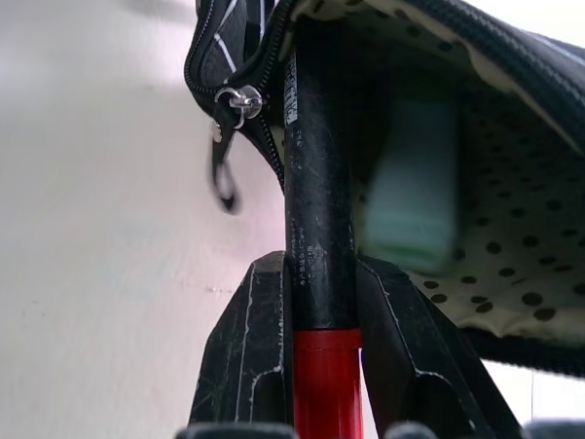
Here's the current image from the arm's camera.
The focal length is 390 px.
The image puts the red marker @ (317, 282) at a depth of 9.3 centimeters.
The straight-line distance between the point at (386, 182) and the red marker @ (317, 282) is 4.5 centimeters.
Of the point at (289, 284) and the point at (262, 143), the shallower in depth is the point at (289, 284).
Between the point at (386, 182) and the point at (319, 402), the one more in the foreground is the point at (319, 402).
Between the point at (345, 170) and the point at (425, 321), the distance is 4.8 centimeters.
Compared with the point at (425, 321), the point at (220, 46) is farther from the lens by 5.3 centimeters.
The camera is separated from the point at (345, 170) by 10.4 centimeters.
